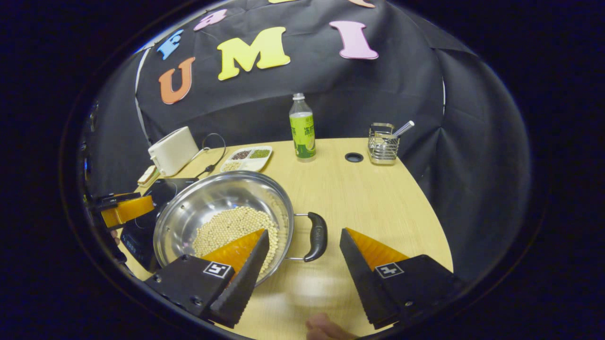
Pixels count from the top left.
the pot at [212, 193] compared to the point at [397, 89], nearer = pot at [212, 193]
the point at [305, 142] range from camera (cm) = 40.2
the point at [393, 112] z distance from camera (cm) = 56.8
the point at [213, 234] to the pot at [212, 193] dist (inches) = 4.0
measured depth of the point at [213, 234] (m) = 0.249
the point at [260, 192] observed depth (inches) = 11.2
